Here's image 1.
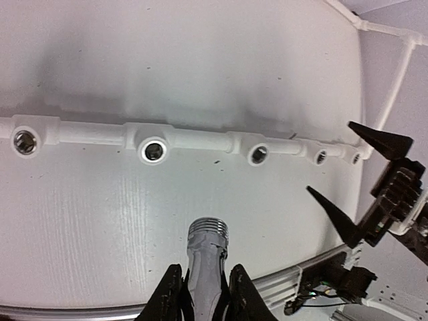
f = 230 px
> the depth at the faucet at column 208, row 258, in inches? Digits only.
3.3
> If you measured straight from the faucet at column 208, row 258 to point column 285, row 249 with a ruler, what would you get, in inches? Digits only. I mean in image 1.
16.8
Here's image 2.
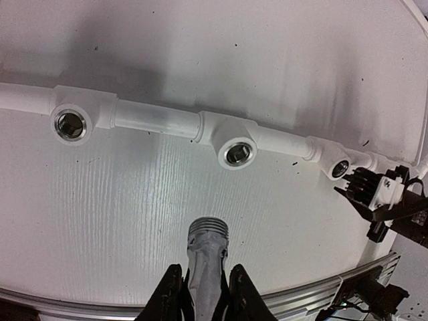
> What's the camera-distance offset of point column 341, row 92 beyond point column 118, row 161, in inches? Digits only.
2.9
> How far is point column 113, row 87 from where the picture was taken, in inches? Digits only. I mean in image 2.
8.3
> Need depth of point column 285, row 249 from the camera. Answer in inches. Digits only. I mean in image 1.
17.5
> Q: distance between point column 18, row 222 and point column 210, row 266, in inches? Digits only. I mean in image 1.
11.8
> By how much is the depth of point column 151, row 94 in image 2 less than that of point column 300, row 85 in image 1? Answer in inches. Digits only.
8.0
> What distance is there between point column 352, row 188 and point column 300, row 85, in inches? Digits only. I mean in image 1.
13.7
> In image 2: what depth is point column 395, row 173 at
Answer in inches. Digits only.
8.1
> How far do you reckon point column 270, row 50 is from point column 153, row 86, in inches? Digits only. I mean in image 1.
9.3
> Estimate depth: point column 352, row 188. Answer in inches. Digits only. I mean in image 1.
21.8
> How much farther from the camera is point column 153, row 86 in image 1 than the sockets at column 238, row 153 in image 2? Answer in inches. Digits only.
3.5
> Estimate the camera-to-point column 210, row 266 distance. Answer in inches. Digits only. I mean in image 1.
3.2
